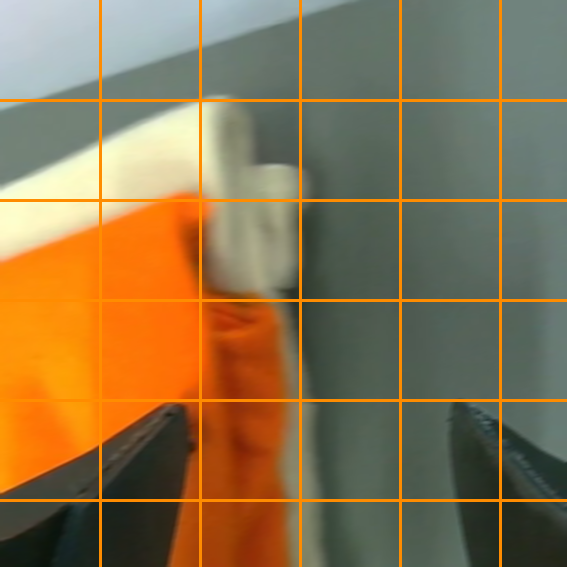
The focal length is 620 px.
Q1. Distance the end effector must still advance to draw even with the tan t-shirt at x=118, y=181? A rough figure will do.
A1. 3 in along the approach axis.

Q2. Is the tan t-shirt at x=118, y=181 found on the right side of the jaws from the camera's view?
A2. no

